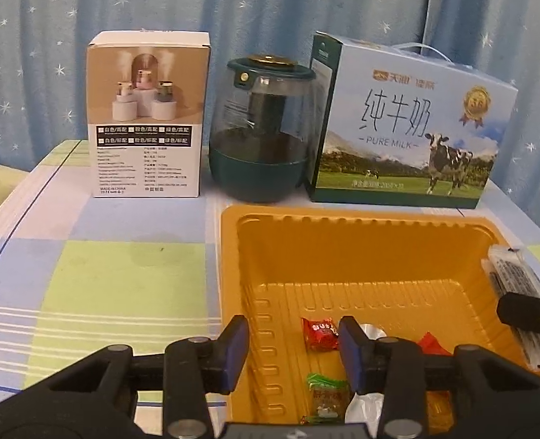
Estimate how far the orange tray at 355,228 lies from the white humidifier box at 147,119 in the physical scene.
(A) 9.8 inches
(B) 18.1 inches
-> A
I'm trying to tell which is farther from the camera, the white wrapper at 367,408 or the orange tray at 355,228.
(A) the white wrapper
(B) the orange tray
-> B
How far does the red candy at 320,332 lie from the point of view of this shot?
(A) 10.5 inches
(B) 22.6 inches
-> A
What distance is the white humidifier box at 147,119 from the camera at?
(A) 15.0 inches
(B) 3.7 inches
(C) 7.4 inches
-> A
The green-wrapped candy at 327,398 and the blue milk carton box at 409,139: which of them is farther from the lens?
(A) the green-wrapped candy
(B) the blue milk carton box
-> B
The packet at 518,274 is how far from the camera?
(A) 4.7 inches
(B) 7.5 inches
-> B
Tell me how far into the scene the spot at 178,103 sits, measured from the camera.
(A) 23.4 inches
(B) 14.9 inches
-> B
